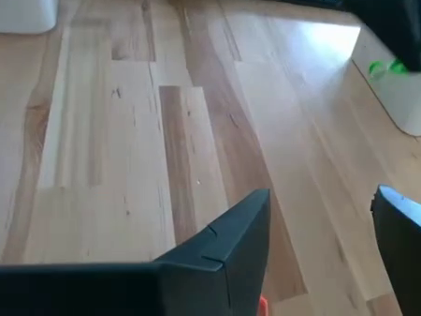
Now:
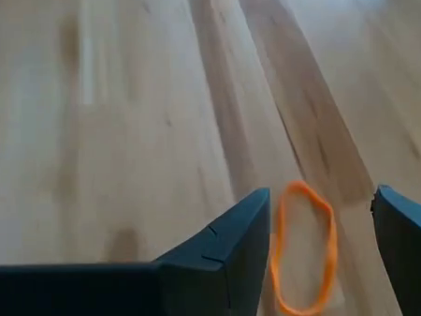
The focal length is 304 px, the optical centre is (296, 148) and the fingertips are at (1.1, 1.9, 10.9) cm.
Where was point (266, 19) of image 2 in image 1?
[227, 120]
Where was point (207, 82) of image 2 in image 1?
[167, 175]
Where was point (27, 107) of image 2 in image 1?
out of view
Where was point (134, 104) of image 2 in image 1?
[95, 190]
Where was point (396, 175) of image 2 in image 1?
[323, 274]
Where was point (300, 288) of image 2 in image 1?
out of view
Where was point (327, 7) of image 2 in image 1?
[280, 113]
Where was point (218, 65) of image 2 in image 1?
[180, 159]
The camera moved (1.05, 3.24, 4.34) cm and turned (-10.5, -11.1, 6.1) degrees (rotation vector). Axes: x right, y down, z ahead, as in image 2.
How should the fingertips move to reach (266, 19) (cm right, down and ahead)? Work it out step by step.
Match in image 1: (227, 120)
Lens distortion: small
With the camera's turn undone = (227, 120) rotated by (10.5, 11.1, -6.1) degrees = (280, 68)
Shift in y = 68 − 19 = 49 px
Pixels from centre = 68 − 148 = -80 px
Depth = (focal length × move down − pixels from centre × move ahead) / shift = (304 × 3.24 − (-80) × 4.34) / 49 = (984.96 − (-347.2)) / 49 = 1332.16 / 49 = 27.2 cm
Right of the camera = (x − centre x) × depth / focal length = (266 − 296) × 27.2 / 304 = -2.7 cm
Down from the camera = (y − centre y) × depth / focal length = (19 − 148) × 27.2 / 304 = -11.5 cm
From the fingertips = (right, down, depth) − fingertips = (-2.7, -11.5, 27.2) − (1.1, 1.9, 10.9) = (-3.8, -13.4, 16.3) cm
Between the fingers? no
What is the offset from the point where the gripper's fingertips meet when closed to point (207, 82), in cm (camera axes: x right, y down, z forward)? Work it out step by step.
Match in image 1: (167, 175)
Lens distortion: small
With the camera's turn undone = (167, 175) rotated by (10.5, 11.1, -6.1) degrees = (233, 129)
Shift in y = 129 − 82 = 47 px
Pixels from centre = 129 − 148 = -19 px
Depth = (focal length × move down − pixels from centre × move ahead) / shift = (304 × 3.24 − (-19) × 4.34) / 47 = (984.96 − (-82.46)) / 47 = 1067.42 / 47 = 22.7 cm
Right of the camera = (x − centre x) × depth / focal length = (207 − 296) × 22.7 / 304 = -6.6 cm
Down from the camera = (y − centre y) × depth / focal length = (82 − 148) × 22.7 / 304 = -4.9 cm
From the fingertips = (right, down, depth) − fingertips = (-6.6, -4.9, 22.7) − (1.1, 1.9, 10.9) = (-7.7, -6.8, 11.8) cm
Between the fingers? no
